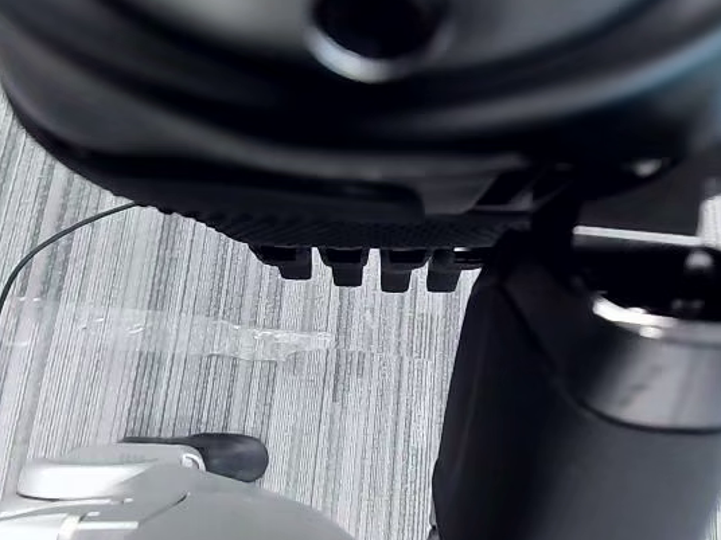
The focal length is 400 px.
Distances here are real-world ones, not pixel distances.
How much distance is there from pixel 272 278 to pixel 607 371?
0.613m

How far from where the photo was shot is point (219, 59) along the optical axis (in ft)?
0.158

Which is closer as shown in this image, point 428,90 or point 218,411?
point 428,90

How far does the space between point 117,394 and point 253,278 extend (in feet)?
0.808

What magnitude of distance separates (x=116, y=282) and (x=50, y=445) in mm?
235

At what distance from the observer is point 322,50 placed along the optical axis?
48mm

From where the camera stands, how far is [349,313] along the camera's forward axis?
0.640 m

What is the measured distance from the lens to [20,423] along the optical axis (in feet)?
1.754

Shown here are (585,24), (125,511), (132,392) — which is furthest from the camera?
(132,392)

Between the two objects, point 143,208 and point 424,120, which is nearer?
point 424,120

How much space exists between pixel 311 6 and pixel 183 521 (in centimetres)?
11.3

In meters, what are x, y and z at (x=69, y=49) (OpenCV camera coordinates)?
(-0.031, -0.024, 0.046)

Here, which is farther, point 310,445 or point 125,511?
point 310,445

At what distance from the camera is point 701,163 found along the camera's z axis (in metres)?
0.047

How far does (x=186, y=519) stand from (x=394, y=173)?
0.102m

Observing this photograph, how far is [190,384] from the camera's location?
1.893 ft

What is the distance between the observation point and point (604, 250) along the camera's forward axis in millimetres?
47

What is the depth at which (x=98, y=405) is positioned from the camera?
554mm

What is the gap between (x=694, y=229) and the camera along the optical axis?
4.7 cm

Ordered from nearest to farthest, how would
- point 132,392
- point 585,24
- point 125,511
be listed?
point 585,24 → point 125,511 → point 132,392

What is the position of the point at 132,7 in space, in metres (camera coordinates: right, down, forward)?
(-0.024, -0.027, 0.045)

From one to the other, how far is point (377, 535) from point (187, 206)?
670mm

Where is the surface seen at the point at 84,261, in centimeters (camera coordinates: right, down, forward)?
(-39.5, -1.1, 59.1)
